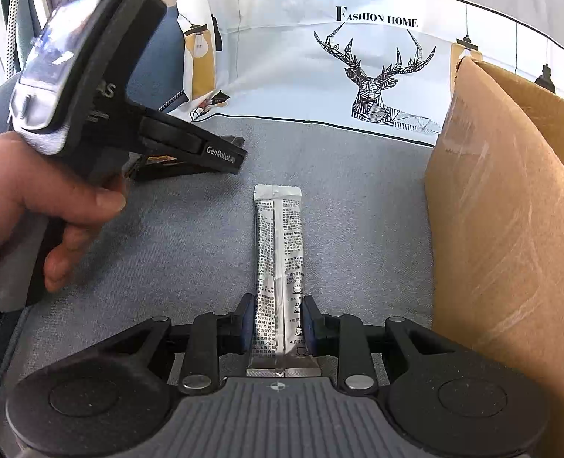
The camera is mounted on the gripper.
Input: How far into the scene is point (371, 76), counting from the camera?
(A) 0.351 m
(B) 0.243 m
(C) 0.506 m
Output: A
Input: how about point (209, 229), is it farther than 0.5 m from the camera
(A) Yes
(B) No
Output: B
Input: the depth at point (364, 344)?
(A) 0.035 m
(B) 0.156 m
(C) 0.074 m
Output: C
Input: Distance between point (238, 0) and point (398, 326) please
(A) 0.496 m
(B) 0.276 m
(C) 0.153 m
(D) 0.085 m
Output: A
